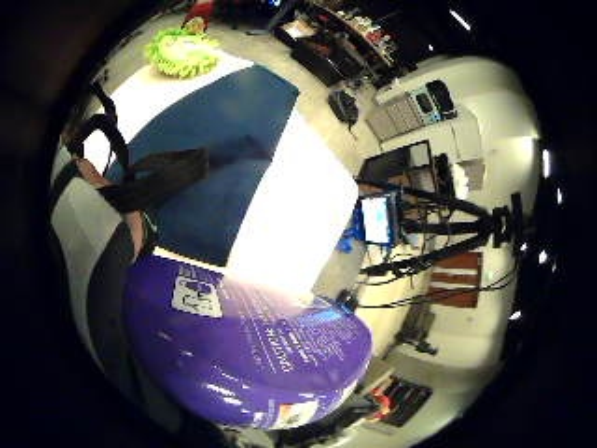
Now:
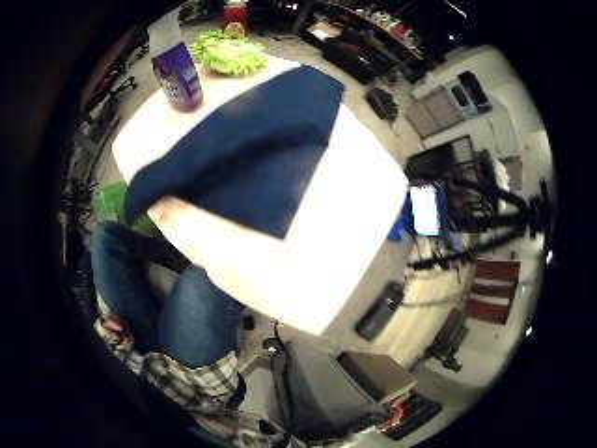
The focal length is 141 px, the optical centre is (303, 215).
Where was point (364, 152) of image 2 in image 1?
[314, 163]
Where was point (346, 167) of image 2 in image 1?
[292, 180]
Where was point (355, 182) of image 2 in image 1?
[302, 196]
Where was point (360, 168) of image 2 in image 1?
[308, 181]
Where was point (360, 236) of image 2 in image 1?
[308, 250]
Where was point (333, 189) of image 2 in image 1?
[277, 205]
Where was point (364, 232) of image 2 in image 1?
[312, 246]
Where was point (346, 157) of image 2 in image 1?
[293, 170]
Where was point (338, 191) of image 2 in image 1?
[283, 207]
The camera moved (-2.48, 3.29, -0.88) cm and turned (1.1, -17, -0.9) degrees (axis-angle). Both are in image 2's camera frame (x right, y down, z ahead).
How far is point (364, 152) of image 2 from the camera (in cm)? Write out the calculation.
In image 1: (314, 163)
Lens distortion: too large to triangulate
Depth by eye: about 25.1 cm
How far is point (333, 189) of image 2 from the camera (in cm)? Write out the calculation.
In image 1: (277, 205)
Lens distortion: small
Without the rotation = (277, 205) rotated by (-1.1, 17, 0.9) degrees = (319, 208)
Shift in y = 208 - 189 = 19 px
Pixels from centre = 208 - 215 = -7 px
Depth = (focal length * move down - pixels from centre * move ahead) / shift = (141 * 3.29 - (-7) * (-0.88)) / 19 = (463.89 - 6.16) / 19 = 457.73 / 19 = 24.1 cm
